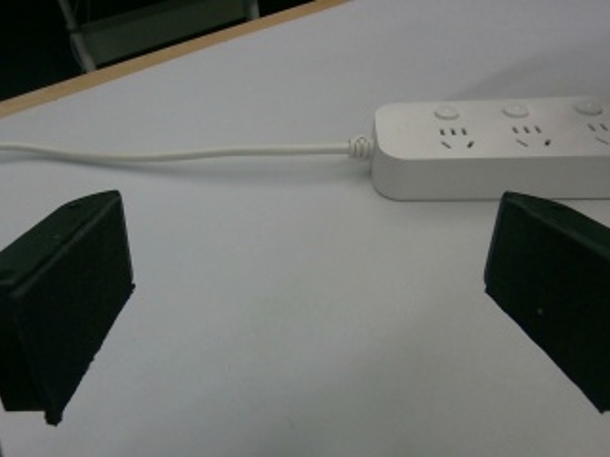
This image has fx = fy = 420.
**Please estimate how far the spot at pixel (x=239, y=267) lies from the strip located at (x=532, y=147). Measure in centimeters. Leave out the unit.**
18.2

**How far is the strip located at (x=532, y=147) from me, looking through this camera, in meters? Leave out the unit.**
0.246

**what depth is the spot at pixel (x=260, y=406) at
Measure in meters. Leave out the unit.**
0.174

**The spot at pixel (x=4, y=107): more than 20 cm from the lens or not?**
yes

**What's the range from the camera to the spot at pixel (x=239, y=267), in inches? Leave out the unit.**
9.2

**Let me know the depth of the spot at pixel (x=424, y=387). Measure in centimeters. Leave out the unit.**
17.7

